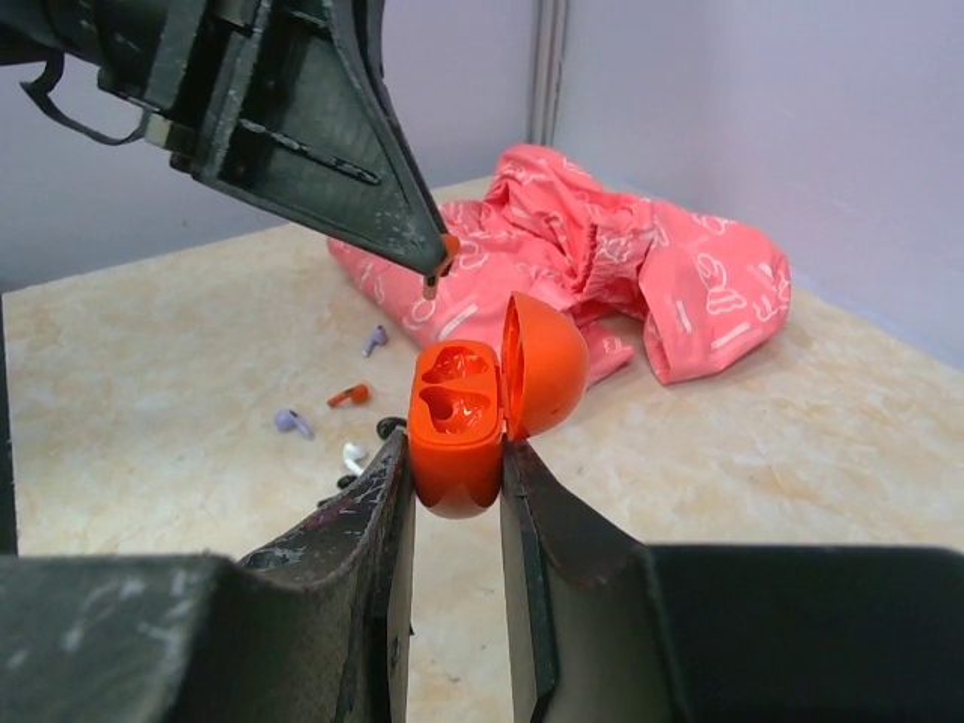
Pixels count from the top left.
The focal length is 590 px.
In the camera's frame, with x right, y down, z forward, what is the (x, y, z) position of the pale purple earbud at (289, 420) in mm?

(-143, 41, 440)

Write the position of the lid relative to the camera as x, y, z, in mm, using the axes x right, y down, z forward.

(13, -4, 120)

